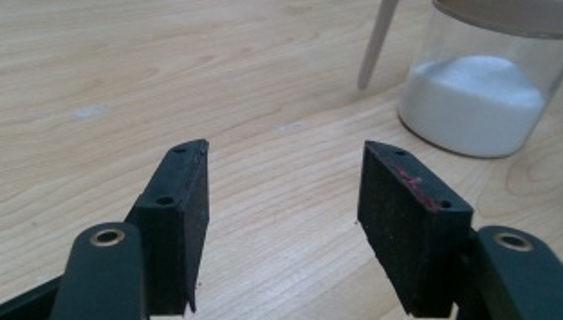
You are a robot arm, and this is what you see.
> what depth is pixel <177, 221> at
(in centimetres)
About 7.1cm
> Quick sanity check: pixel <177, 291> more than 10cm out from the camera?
No
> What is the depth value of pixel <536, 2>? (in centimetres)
About 18.5cm
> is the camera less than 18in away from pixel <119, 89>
Yes
